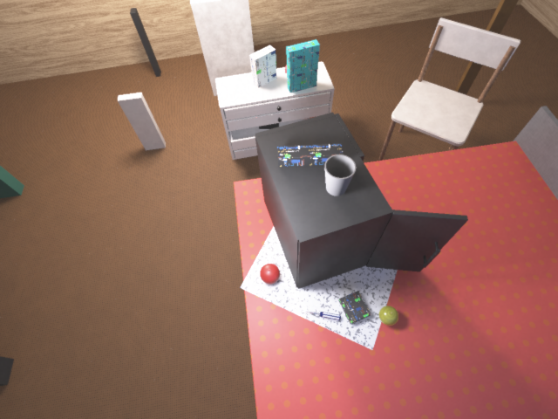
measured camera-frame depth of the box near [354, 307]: 1.07 m
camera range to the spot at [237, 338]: 1.80 m
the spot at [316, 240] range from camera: 0.84 m
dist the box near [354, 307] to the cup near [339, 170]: 0.47 m
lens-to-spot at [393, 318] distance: 1.02 m
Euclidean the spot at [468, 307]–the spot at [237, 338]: 1.18 m
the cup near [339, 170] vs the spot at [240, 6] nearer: the cup near [339, 170]
